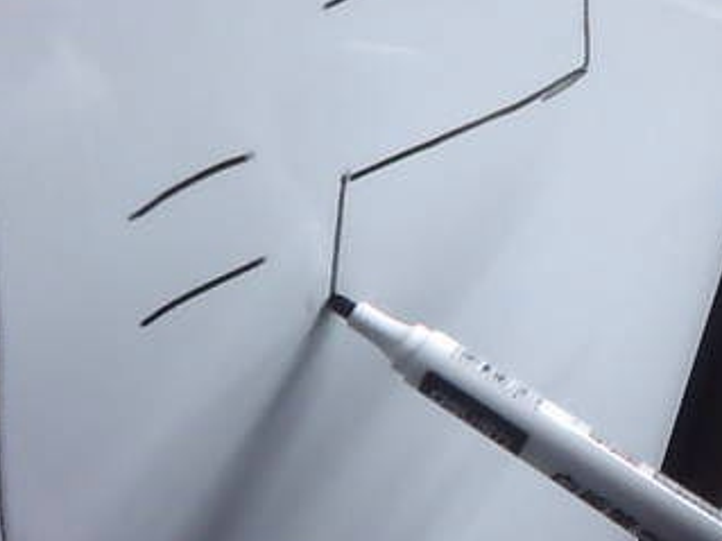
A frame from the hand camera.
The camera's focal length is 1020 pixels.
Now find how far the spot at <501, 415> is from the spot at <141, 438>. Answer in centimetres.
8.3 cm.
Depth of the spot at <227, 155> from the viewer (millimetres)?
212 mm.
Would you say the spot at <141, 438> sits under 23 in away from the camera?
Yes.
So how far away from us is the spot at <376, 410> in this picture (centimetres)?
29.7 cm.
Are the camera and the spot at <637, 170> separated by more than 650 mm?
No.
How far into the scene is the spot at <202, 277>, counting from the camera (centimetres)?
22.6 cm.
